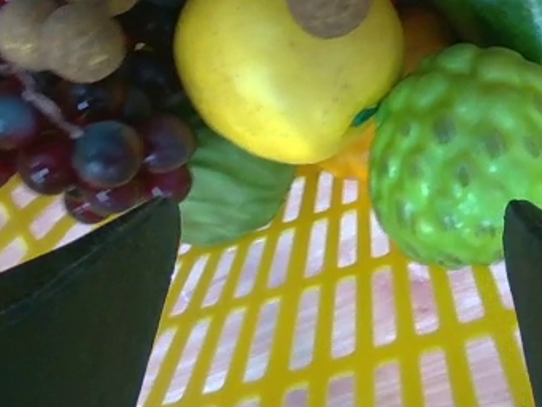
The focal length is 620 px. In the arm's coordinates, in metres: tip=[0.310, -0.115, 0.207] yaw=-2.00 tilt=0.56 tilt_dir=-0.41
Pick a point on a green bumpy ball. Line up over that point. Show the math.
Green bumpy ball: pixel (482, 131)
Where the gripper would land: (349, 133)
Gap right in the picture ≈ 0.041 m
Gap up in the picture ≈ 0.009 m
Picture right, in the arm's axes = (cos(yaw), sin(yaw)) = (cos(-2.00), sin(-2.00)) = (-0.416, -0.909)
Picture up, in the arm's axes = (-sin(yaw), cos(yaw)) = (0.909, -0.416)
Move = gap right × picture right + gap up × picture up = 0.041 × (-0.416, -0.909) + 0.009 × (0.909, -0.416) = (-0.009, -0.041) m
Goal = tip + move = (0.310, -0.115) + (-0.009, -0.041) = (0.301, -0.156) m
Length of the move = √((-0.009)² + (-0.041)²) = 0.042 m
Lined up before the move (within 0.02 m)? 0.042 ≥ 0.02, so no
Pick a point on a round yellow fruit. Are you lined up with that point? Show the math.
Round yellow fruit: pixel (283, 91)
Where the gripper would land: (349, 133)
Gap right in the picture ≈ -0.020 m
Gap up in the picture ≈ 0.017 m
Picture right, in the arm's axes = (cos(yaw), sin(yaw)) = (cos(-2.00), sin(-2.00)) = (-0.416, -0.909)
Picture up, in the arm's axes = (-sin(yaw), cos(yaw)) = (0.909, -0.416)
Move = gap right × picture right + gap up × picture up = -0.020 × (-0.416, -0.909) + 0.017 × (0.909, -0.416) = (0.024, 0.011) m
Goal = tip + move = (0.310, -0.115) + (0.024, 0.011) = (0.334, -0.104) m
Length of the move = √(0.024² + 0.011²) = 0.026 m
Lined up (within 0.02 m)? 0.026 ≥ 0.02, so no
